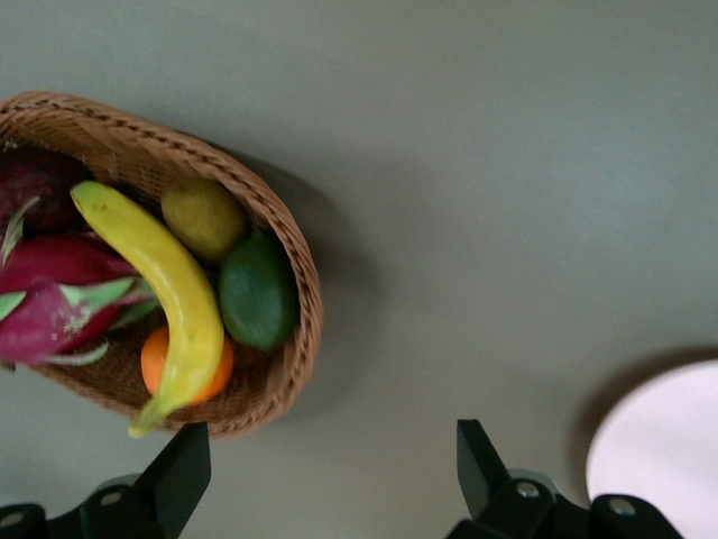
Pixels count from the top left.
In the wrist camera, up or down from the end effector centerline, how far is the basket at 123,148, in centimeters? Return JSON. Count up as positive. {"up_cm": 13.8}
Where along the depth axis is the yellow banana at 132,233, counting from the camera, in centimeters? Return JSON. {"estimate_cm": 31.4}
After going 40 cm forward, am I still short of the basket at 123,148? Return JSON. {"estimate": false}
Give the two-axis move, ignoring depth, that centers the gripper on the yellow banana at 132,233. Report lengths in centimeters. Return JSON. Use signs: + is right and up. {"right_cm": -15.4, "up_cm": 7.0}
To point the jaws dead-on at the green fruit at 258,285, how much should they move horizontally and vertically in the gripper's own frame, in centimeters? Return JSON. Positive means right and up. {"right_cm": -6.1, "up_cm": 3.2}
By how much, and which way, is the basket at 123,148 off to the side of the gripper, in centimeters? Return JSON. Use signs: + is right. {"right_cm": -18.4}
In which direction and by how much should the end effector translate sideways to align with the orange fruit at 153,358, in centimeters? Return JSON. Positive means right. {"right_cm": -15.1}
